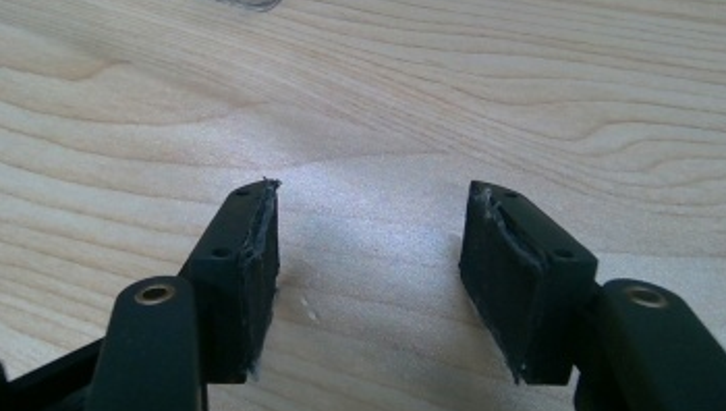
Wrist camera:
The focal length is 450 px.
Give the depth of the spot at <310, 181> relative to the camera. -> 0.124m
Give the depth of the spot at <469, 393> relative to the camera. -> 0.100m
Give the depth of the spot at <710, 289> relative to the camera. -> 0.108m
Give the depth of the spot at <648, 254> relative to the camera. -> 0.112m
